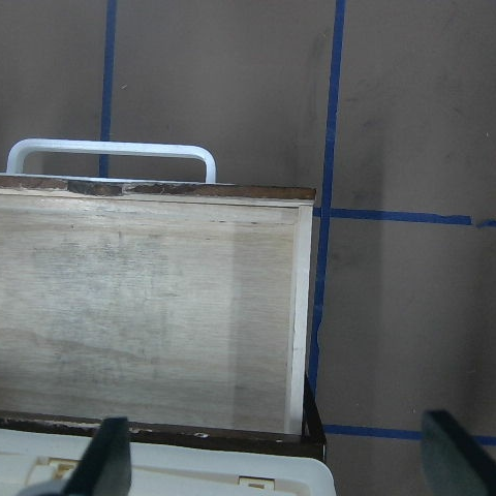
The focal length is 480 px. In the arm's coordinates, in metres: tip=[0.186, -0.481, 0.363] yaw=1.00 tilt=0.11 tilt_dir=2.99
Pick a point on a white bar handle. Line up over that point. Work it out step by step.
White bar handle: pixel (31, 145)
Spot straight below the gripper: (267, 317)
Gap right in the image ≈ -0.183 m
Gap up in the image ≈ 0.145 m
Image right, in the arm's axes = (cos(yaw), sin(yaw)) = (cos(1.00), sin(1.00)) = (0.540, 0.841)
Image up, in the arm's axes = (-sin(yaw), cos(yaw)) = (-0.841, 0.540)
Move = gap right × image right + gap up × image up = -0.183 × (0.540, 0.841) + 0.145 × (-0.841, 0.540) = (-0.221, -0.076) m
Target = tip + move = (0.186, -0.481) + (-0.221, -0.076) = (-0.035, -0.557) m
Length of the move = √((-0.221)² + (-0.076)²) = 0.234 m
Lined up before moving (within 0.02 m)? 0.234 ≥ 0.02, so no
